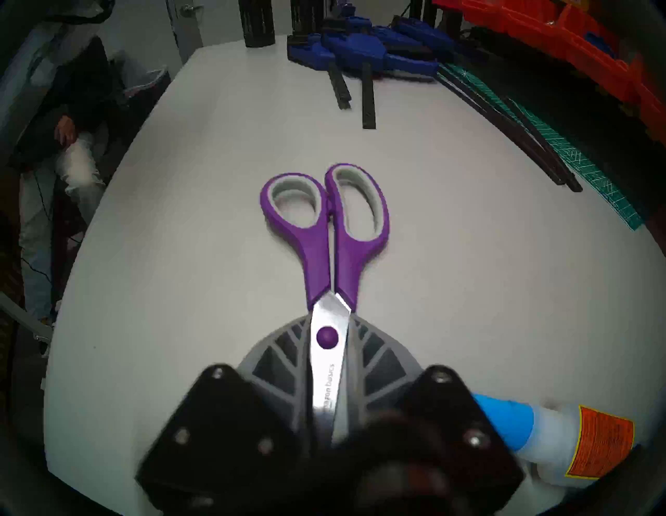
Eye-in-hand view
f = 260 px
**Question:** Identify whichever of point (534, 386) and point (122, 115) lies farther from the camera.
**Answer:** Point (122, 115) is further away.

**Question:** At which pixel can you see the purple-handled scissors, and how far away, in centimeters?
**Answer:** (326, 231), 14.0 cm

